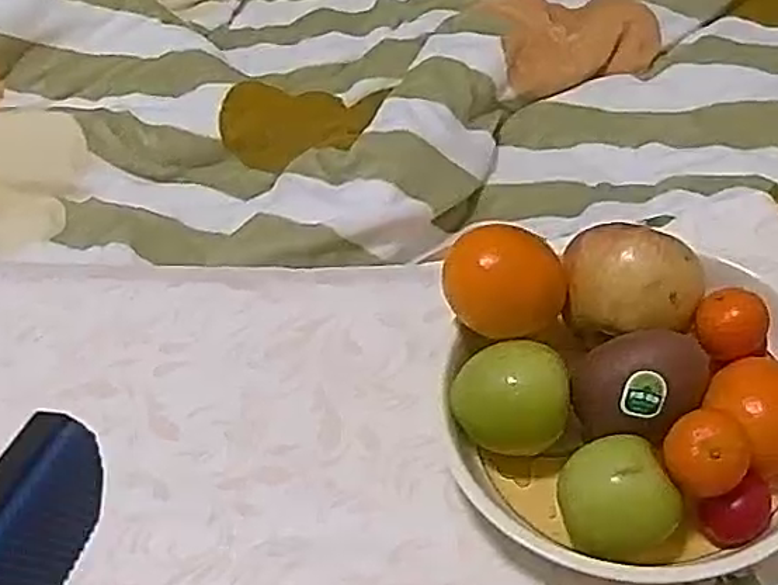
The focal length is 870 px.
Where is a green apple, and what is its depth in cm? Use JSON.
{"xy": [511, 397], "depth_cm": 36.3}
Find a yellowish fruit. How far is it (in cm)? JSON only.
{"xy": [634, 280], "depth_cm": 38.7}
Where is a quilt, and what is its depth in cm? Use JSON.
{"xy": [231, 80], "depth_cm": 91.6}
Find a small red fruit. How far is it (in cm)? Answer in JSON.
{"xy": [736, 509], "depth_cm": 33.3}
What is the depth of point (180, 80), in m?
0.94
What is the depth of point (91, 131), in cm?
87.0
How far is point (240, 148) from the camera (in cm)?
86.2
